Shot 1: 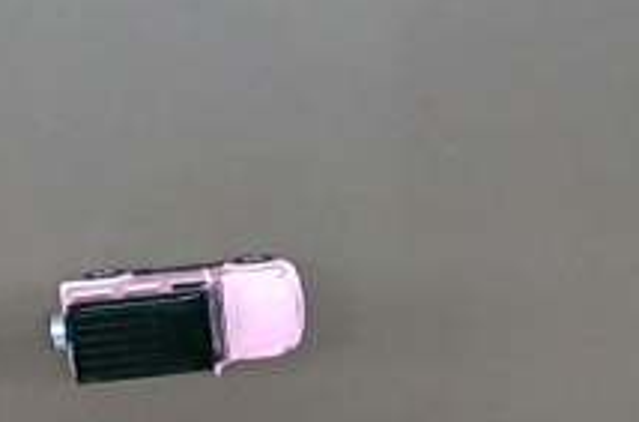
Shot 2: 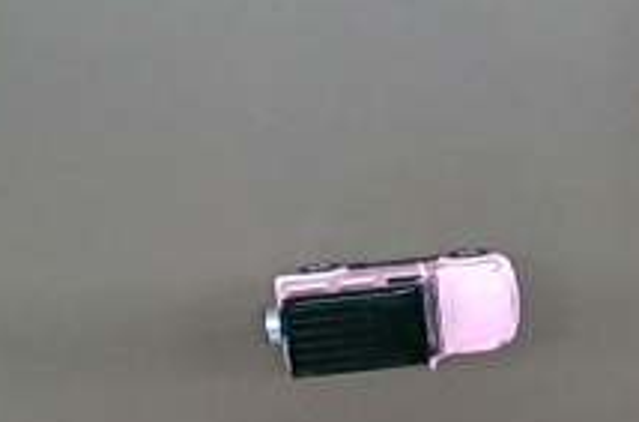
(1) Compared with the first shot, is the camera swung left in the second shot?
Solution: Yes.
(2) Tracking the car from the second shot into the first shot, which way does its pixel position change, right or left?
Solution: Left.
